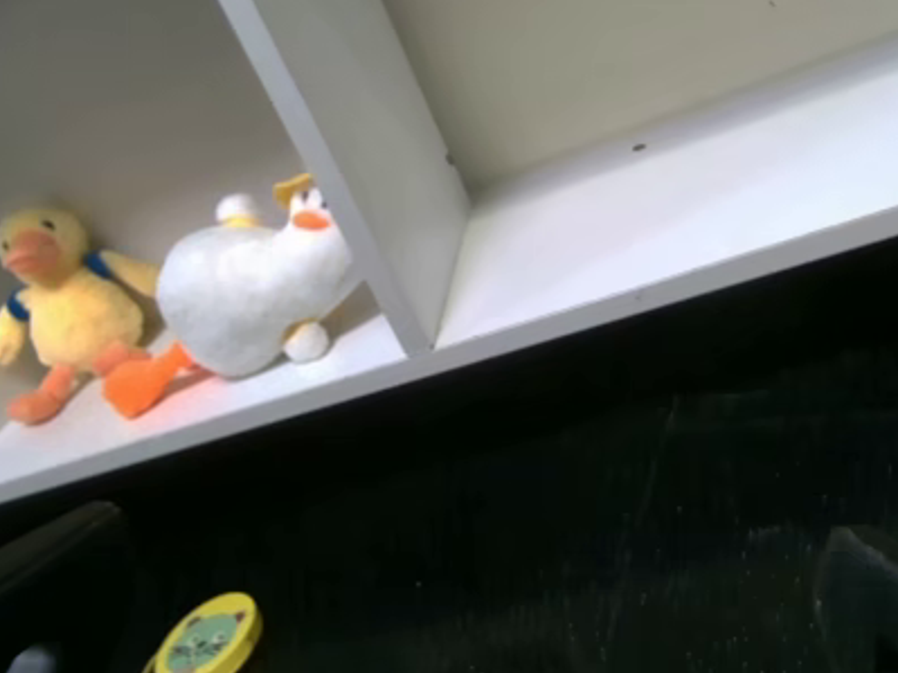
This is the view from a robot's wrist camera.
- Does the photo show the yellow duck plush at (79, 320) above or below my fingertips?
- above
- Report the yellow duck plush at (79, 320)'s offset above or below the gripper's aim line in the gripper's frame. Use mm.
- 155 mm down
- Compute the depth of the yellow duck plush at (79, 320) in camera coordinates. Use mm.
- approx. 456 mm
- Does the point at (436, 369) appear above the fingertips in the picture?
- yes
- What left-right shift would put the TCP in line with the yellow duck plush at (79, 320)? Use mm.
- 258 mm left
